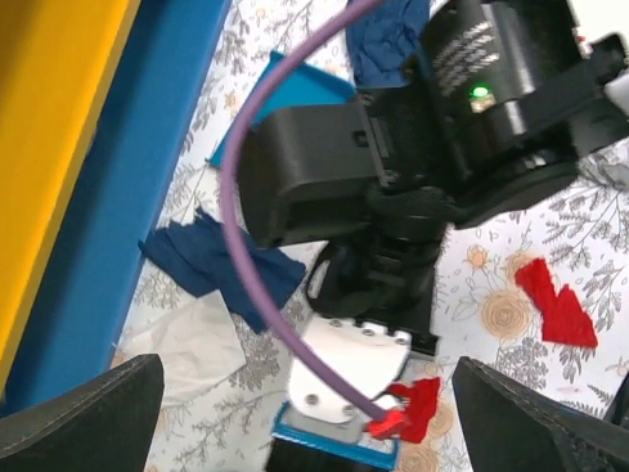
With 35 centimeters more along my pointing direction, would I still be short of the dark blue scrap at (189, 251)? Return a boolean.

False

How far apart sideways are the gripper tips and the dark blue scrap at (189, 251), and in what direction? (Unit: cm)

11.0 left

